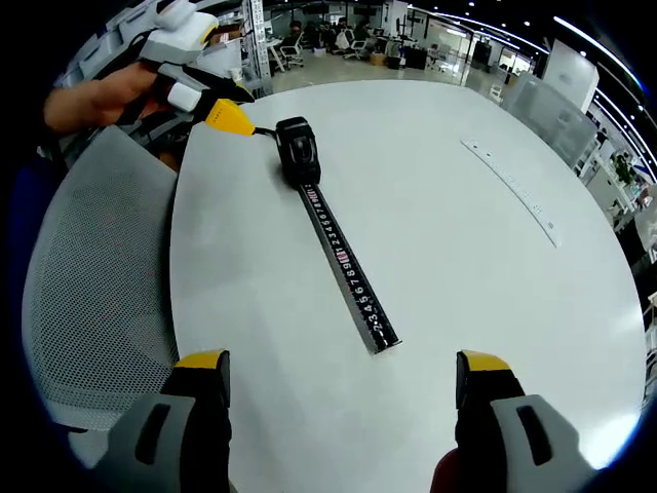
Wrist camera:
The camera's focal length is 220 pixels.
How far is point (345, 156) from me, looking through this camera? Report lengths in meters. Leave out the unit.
0.329
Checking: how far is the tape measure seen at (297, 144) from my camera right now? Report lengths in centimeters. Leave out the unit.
24.8
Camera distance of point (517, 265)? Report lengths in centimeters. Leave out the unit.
22.9
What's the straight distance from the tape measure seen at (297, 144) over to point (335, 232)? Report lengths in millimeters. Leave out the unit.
124
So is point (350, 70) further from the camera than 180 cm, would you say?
Yes.
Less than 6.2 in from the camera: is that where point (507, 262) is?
No.
